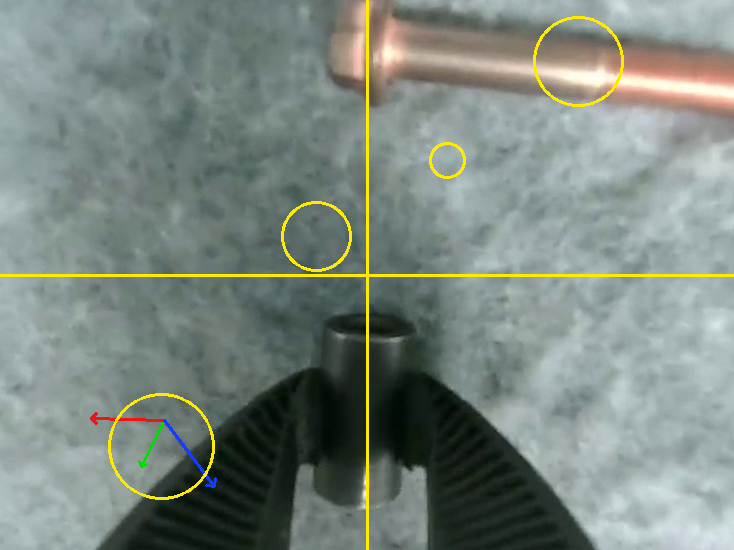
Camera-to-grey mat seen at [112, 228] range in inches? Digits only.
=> 5.0
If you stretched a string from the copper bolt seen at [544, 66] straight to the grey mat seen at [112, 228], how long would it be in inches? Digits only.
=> 3.6
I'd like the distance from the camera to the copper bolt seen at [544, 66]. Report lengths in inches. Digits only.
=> 3.9
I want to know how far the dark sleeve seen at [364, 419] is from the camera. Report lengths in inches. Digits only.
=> 4.4
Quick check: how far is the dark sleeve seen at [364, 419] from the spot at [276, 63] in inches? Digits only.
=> 2.8
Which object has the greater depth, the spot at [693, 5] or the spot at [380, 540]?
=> spot at [380, 540]
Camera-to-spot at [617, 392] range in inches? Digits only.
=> 4.4
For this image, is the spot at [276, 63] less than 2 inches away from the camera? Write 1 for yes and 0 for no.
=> 0
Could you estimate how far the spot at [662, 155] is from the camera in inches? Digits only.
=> 4.1
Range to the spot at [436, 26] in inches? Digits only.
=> 4.0
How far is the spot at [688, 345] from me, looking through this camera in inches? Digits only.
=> 4.2
